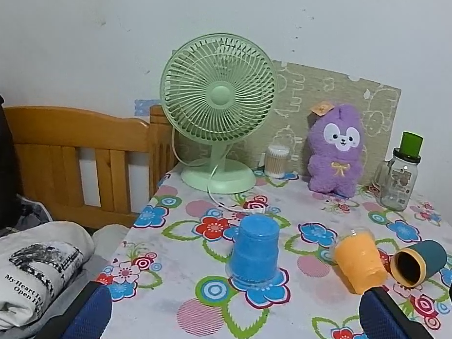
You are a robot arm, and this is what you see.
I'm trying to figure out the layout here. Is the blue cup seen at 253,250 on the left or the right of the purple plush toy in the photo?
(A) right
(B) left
(B) left
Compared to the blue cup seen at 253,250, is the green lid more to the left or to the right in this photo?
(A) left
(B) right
(B) right
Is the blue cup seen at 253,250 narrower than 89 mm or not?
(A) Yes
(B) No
(A) Yes
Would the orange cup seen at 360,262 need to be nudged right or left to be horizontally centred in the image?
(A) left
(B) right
(A) left
